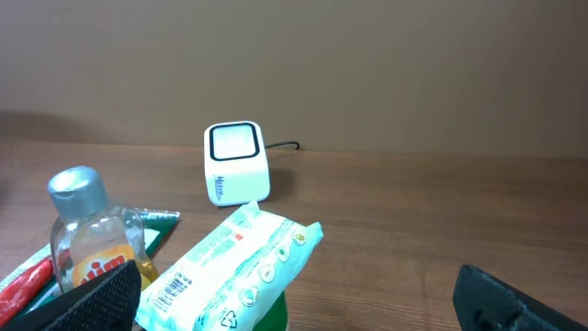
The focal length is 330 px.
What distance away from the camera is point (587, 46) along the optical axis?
1.544 ft

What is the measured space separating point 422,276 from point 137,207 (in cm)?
39.3

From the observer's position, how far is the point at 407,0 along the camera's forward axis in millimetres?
485

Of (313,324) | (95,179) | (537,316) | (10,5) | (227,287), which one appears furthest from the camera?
(10,5)

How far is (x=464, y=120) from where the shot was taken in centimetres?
55.6

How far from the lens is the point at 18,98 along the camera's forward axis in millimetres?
703

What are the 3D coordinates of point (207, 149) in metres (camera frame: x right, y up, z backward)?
(-0.125, 0.024, -0.476)

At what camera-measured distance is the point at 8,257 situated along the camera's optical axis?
0.39 meters

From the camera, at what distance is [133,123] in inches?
26.83

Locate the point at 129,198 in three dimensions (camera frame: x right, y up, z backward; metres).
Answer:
(-0.252, -0.051, -0.501)

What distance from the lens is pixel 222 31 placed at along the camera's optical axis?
0.56 m

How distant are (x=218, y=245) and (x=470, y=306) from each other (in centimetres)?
16.8

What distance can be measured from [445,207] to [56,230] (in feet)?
1.40

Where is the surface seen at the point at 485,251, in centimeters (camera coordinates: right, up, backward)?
(21.4, -9.5, -36.0)

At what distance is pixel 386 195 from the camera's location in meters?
0.47

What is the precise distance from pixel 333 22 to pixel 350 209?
0.30 metres

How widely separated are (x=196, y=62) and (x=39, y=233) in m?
0.36

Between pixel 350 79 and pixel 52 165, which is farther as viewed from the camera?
pixel 52 165

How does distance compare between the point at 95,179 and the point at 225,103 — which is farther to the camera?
the point at 225,103

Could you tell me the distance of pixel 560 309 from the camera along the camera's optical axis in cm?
29.0

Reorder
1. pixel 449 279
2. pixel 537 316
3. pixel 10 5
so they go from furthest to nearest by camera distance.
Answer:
pixel 10 5
pixel 449 279
pixel 537 316

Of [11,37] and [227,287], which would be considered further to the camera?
[11,37]

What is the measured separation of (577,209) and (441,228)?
0.19 m
